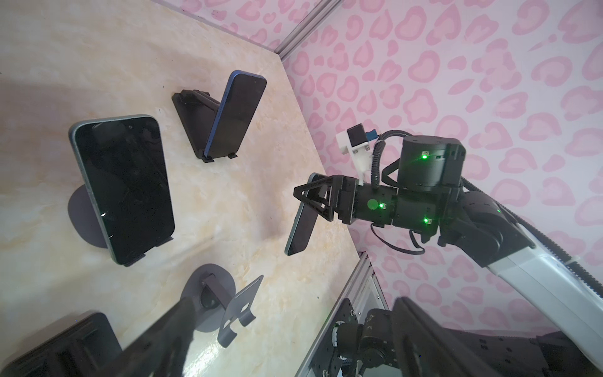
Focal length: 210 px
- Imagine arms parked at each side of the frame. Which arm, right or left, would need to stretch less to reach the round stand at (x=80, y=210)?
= left
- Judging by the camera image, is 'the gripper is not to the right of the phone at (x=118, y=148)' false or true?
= false
